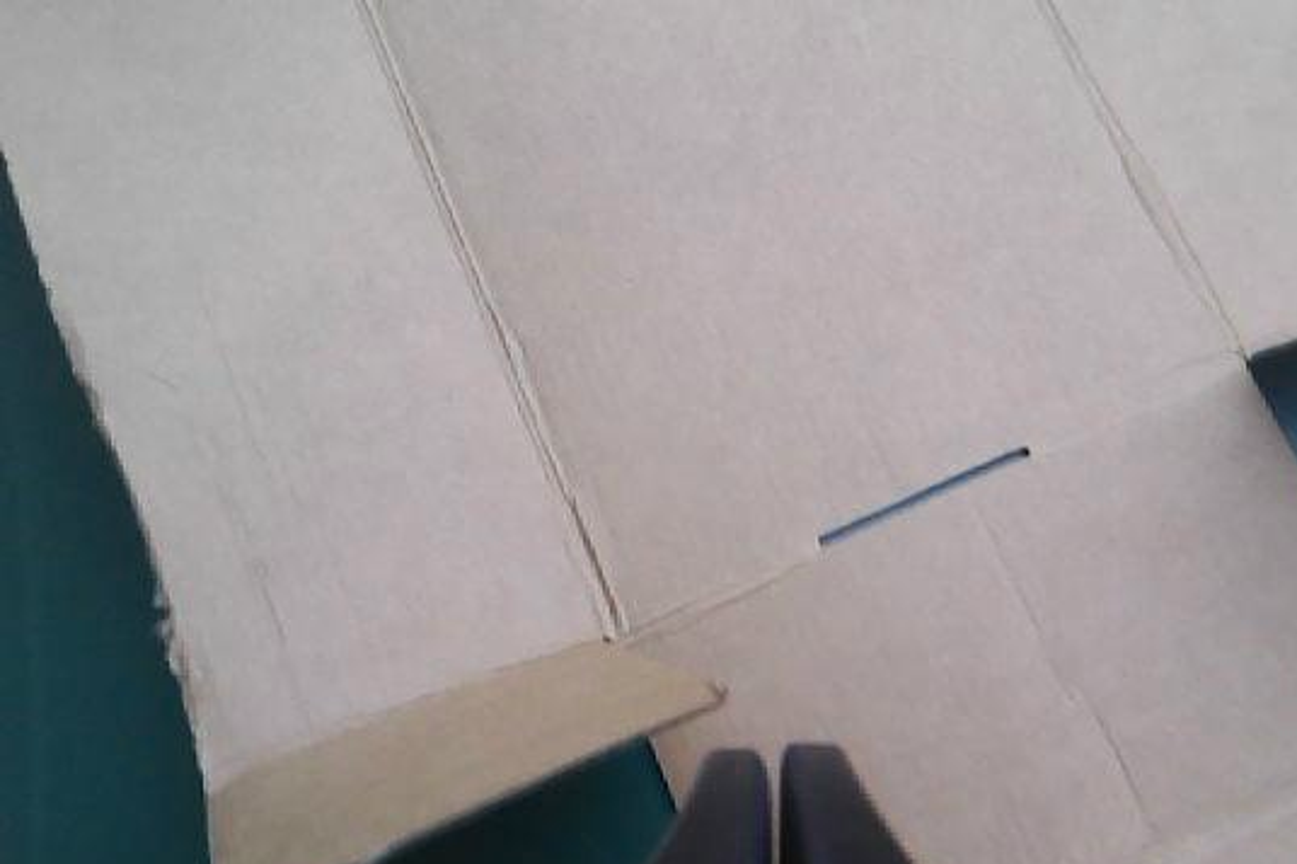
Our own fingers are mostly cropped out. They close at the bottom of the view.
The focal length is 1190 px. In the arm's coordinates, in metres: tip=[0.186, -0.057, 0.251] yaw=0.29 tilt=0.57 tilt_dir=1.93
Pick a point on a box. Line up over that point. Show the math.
Box: pixel (845, 315)
Going straight down, the gripper lands at: (808, 792)
Offset right in the image ≈ 0.014 m
Offset up in the image ≈ 0.123 m
Image right, in the arm's axes = (cos(yaw), sin(yaw)) = (cos(0.29), sin(0.29)) = (0.958, 0.286)
Image up, in the arm's axes = (-sin(yaw), cos(yaw)) = (-0.286, 0.958)
Move = offset right · image right + offset up · image up = 0.014 · (0.958, 0.286) + 0.123 · (-0.286, 0.958) = (-0.022, 0.122) m
New position = tip + move = (0.186, -0.057) + (-0.022, 0.122) = (0.164, 0.065) m
Distance to move = √((-0.022)² + 0.122²) = 0.124 m
Already lined up (within 0.02 m)? 0.124 ≥ 0.02, so no
